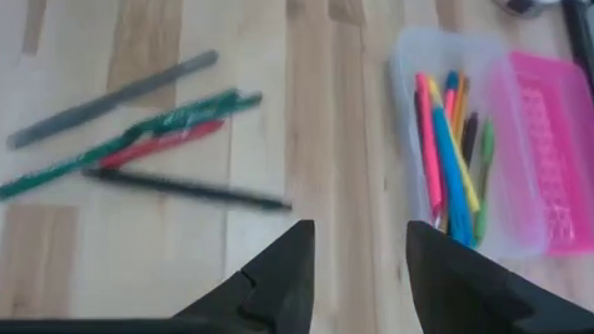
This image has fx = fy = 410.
**Question:** Which object, pixel x=190, y=253 or pixel x=565, y=173, has more distance to the camera?
**Answer:** Pixel x=565, y=173

**Question:** Looking at this photo, what's the depth of pixel x=545, y=8?
**Answer:** 48.7 centimeters

**Question:** What distance is pixel x=348, y=95 from the camera at?
**Answer:** 36.7 centimeters

**Question:** Can you estimate how far pixel x=348, y=95 is from pixel x=136, y=250?
**Answer:** 21.5 centimeters

**Question:** Tell me how far into the scene pixel x=582, y=125 sits, measured from the camera.
**Answer:** 45.4 centimeters

**Question:** What's the range from the camera to pixel x=444, y=101?
**Answer:** 39.4 centimeters

**Question:** I'd like the distance from the camera to pixel x=136, y=250.
**Answer:** 27.3 centimeters

